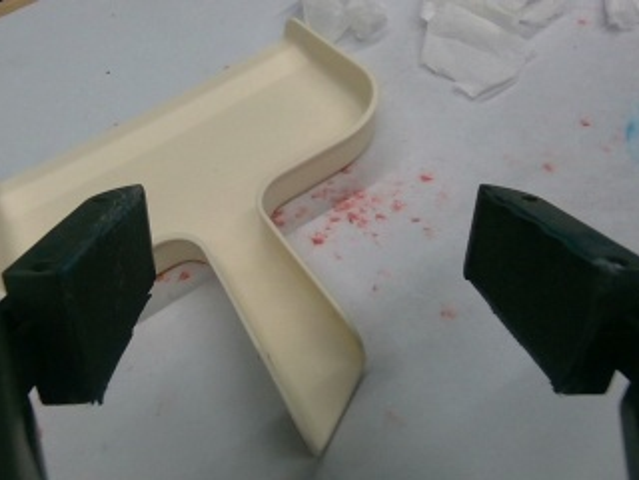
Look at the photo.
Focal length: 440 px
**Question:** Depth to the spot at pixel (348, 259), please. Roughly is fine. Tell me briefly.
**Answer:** Its depth is about 159 millimeters.

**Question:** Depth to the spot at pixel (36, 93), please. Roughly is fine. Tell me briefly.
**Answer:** Its depth is about 251 millimeters.

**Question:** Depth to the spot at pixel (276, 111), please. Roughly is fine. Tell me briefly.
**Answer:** Its depth is about 210 millimeters.

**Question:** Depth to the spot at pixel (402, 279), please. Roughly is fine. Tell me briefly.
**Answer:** Its depth is about 153 millimeters.

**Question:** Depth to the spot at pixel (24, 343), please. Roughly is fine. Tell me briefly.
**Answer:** Its depth is about 65 millimeters.

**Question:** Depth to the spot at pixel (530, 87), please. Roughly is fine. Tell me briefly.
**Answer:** Its depth is about 199 millimeters.

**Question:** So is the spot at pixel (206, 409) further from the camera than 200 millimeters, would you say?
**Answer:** nope

